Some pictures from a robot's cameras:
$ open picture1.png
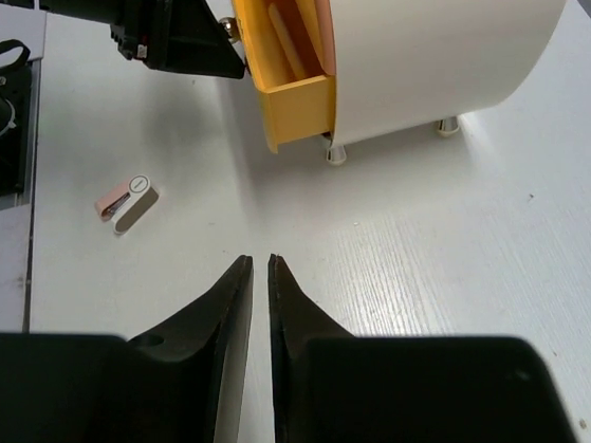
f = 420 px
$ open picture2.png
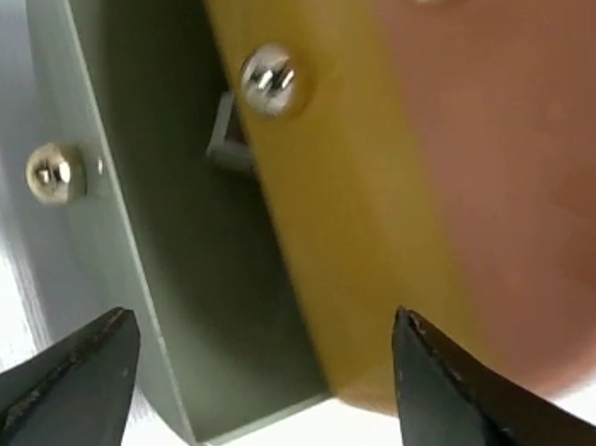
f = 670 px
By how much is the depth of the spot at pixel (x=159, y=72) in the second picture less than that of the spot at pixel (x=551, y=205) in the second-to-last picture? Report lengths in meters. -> 0.188 m.
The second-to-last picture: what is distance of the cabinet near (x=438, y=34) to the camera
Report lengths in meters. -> About 0.282 m.
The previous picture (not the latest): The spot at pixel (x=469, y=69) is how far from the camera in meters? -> About 0.316 m.
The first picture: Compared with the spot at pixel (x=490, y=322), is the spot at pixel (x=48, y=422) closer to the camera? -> Yes.
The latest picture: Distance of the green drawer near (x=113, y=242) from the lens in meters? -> About 0.231 m.
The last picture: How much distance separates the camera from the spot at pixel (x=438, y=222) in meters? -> About 0.177 m.
